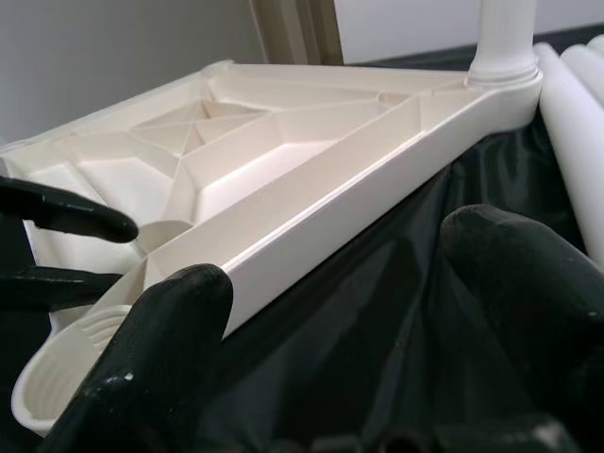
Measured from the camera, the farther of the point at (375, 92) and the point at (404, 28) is the point at (404, 28).
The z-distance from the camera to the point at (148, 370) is 6cm.
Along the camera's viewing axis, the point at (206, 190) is 28cm out.
